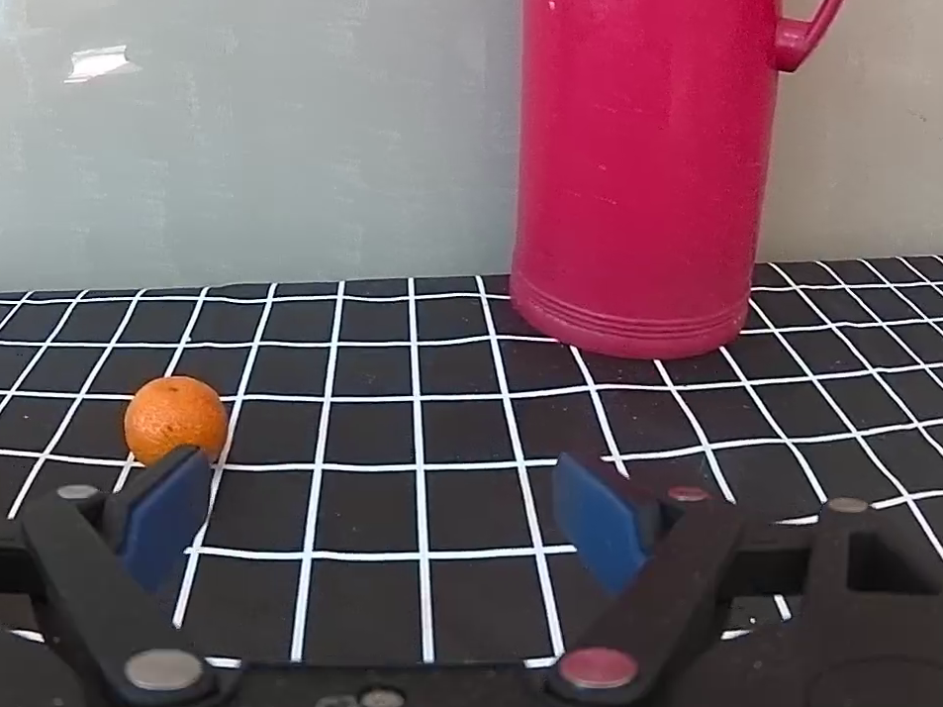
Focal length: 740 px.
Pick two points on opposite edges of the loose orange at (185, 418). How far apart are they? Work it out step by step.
True size ≈ 3.9 cm
Edge pixels: (122, 422), (227, 416)
Size in the image = √((227 - 122)² + (422 - 416)²) = 105 px
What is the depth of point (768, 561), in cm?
7.8
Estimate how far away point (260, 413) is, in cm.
30.8
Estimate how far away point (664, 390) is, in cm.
31.1
